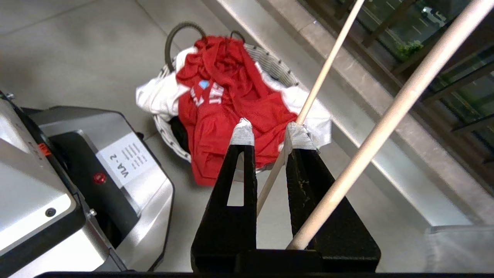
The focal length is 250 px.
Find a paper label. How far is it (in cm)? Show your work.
Pixel: (126, 158)
Edges: (115, 141), (136, 176)
Apparent size = √((136 - 115)² + (176 - 141)²) = 41 px
True size ≈ 10.0 cm
Depth = focal length · true size / apparent size = 250 · 10.0 / 41 = 61.0 cm
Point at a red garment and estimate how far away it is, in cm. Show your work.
Pixel: (230, 95)
Edges: (181, 122), (270, 87)
Apparent size = √((270 - 181)² + (122 - 87)²) = 96 px
True size ≈ 22.4 cm
Depth = focal length · true size / apparent size = 250 · 22.4 / 96 = 58.3 cm
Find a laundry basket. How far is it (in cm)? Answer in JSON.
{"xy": [271, 64], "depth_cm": 69.2}
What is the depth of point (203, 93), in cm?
54.7
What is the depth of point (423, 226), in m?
0.935
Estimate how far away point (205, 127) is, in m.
0.547
